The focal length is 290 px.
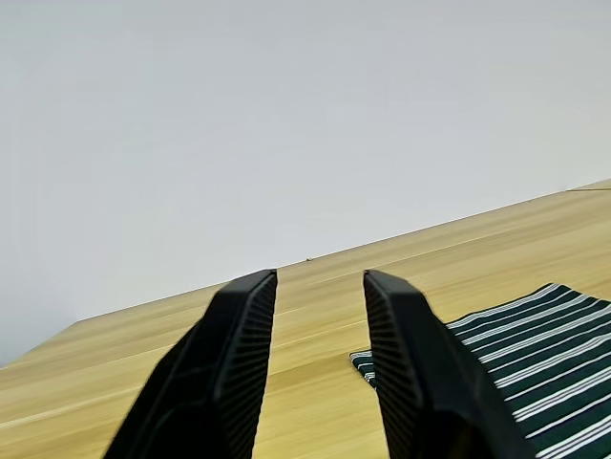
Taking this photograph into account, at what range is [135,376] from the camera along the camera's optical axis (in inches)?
17.05

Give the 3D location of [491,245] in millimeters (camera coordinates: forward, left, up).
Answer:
(612, -382, 6)

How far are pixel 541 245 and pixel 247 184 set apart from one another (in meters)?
0.65

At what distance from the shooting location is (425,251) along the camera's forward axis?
2.127 feet

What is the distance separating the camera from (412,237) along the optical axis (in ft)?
2.59

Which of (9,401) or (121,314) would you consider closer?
(9,401)

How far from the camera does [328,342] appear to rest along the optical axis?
401 mm

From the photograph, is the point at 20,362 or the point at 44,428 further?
the point at 20,362

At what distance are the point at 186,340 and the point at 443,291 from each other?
47.7cm

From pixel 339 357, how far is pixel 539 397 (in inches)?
7.83

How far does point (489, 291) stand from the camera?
1.434 feet

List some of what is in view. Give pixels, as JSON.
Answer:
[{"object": "plain wall", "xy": [286, 116]}]

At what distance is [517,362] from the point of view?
28.5cm

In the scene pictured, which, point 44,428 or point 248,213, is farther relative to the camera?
point 248,213

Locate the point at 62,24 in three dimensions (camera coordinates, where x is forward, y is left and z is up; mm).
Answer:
(619, 545, 492)

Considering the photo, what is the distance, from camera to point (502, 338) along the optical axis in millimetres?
325

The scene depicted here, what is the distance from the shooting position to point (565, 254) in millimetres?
493

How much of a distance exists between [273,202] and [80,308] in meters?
0.59
